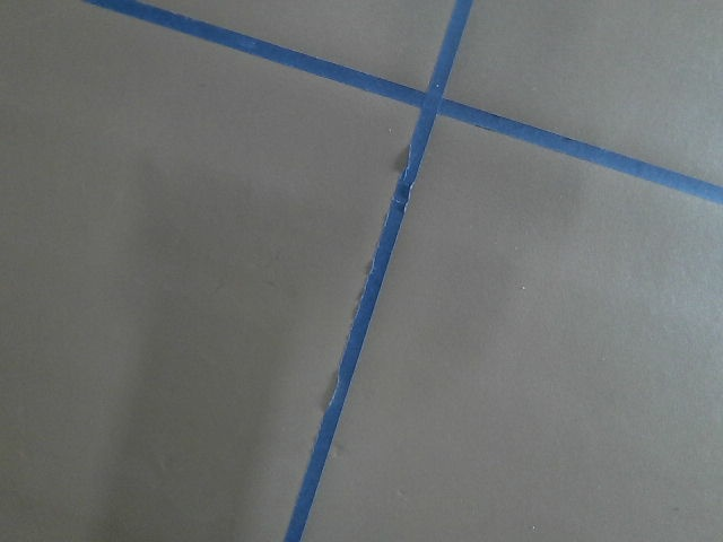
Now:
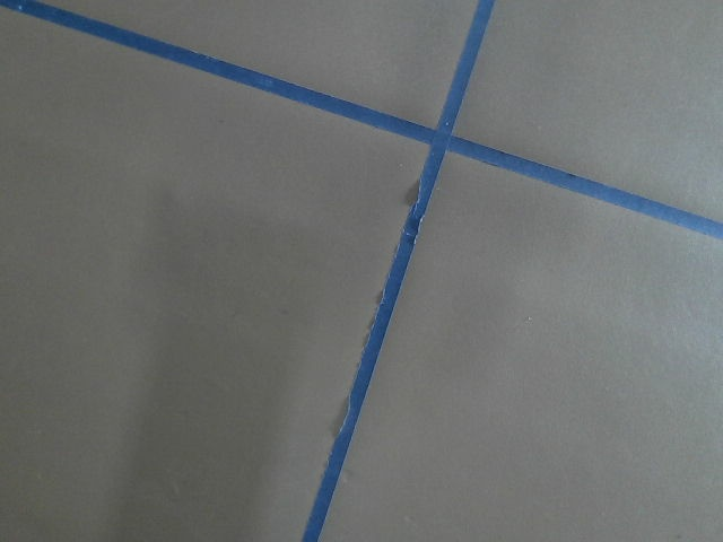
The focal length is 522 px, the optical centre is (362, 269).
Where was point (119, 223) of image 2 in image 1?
[98, 192]
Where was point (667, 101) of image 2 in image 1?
[667, 60]
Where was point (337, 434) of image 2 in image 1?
[326, 408]
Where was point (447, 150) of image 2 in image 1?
[438, 114]
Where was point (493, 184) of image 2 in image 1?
[485, 149]
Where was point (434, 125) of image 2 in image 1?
[424, 88]
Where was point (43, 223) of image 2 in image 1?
[20, 193]
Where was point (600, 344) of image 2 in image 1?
[597, 314]
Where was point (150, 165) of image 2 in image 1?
[130, 132]
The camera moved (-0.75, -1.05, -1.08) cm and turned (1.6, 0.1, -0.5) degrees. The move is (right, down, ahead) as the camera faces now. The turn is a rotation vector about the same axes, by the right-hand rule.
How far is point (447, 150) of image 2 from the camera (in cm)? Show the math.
Same point in image 1: (438, 114)
Lens distortion: small
With the camera's turn undone = (438, 114) rotated by (-1.6, -0.1, 0.5) degrees = (438, 130)
Disparity in y = 130 - 150 = -20 px
Pixels from centre = 130 - 269 = -139 px
Depth = (focal length × move down - pixels from centre × move ahead) / disparity = (522 × (-1.05) - (-139) × (-1.08)) / (-20) = (-548.1 - 150.12) / (-20) = -698.22 / (-20) = 34.9 cm
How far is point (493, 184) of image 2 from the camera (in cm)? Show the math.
Same point in image 1: (485, 149)
Lens distortion: small
With the camera's turn undone = (485, 149) rotated by (-1.6, -0.1, 0.5) degrees = (484, 165)
Disparity in y = 165 - 184 = -19 px
Pixels from centre = 165 - 269 = -104 px
Depth = (focal length × move down - pixels from centre × move ahead) / disparity = (522 × (-1.05) - (-104) × (-1.08)) / (-19) = (-548.1 - 112.32) / (-19) = -660.42 / (-19) = 34.8 cm
